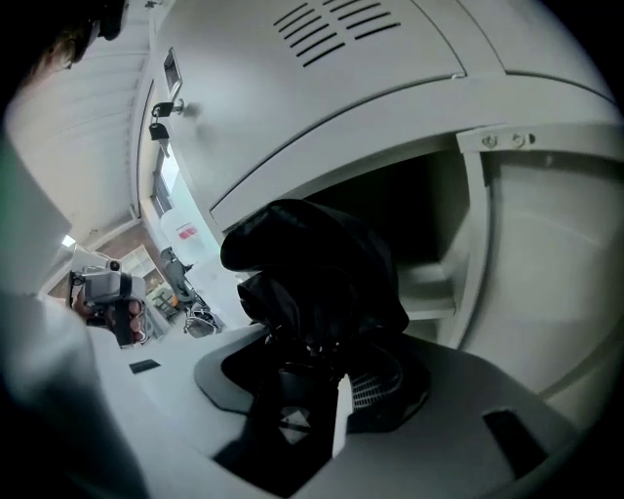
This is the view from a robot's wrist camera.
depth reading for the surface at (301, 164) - 8.9 cm.
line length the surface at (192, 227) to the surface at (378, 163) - 124.5 cm.
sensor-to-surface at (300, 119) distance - 7.3 cm.
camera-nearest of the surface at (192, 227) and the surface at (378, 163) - The surface at (378, 163).
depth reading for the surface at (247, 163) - 10.4 cm.
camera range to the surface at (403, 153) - 6.8 cm.
